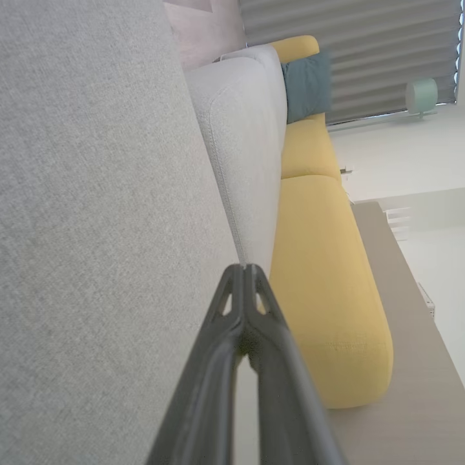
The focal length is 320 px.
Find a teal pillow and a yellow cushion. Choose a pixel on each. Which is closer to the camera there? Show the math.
Teal pillow: at (307, 73), depth ≈ 252.0 cm
Yellow cushion: at (321, 279), depth ≈ 98.0 cm
Compare the depths: 98.0 < 252.0
Closer: yellow cushion
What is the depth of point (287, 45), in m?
2.538
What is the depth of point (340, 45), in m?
3.146
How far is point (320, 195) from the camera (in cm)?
146.9
